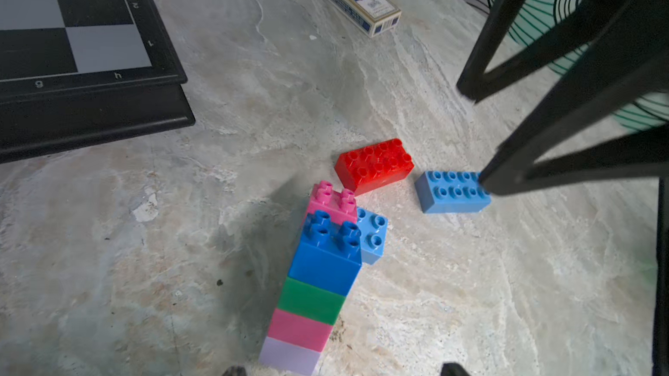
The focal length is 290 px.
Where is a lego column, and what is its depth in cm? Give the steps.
Location: (314, 293)
Edges: (289, 271), (349, 290)
Span in pixels = sqrt((349 - 289)^2 + (290 - 271)^2) = 63 px
Physical span: about 3.1 cm
Distance = focal length * physical span / span in pixels = 290 * 3.1 / 63 = 14.3 cm
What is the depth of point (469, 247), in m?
0.262
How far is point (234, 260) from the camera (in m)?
0.200
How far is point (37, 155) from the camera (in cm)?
19.2
